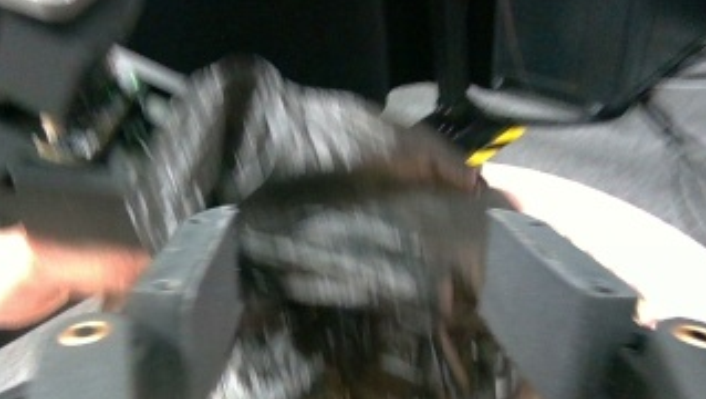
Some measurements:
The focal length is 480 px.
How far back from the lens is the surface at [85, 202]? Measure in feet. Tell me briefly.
I'd estimate 0.5 ft.
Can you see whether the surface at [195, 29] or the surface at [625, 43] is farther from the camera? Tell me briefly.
The surface at [625, 43].
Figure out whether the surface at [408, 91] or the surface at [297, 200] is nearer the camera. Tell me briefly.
The surface at [297, 200], it seems.
